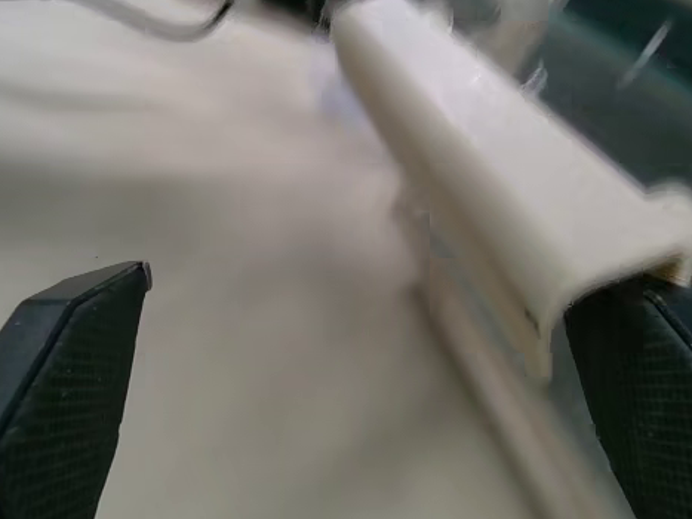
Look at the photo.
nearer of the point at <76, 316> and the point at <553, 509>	the point at <76, 316>
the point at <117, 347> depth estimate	8.6 cm
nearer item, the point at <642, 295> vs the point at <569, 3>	the point at <642, 295>
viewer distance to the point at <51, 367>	6.5 cm
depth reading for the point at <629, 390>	7.7 cm
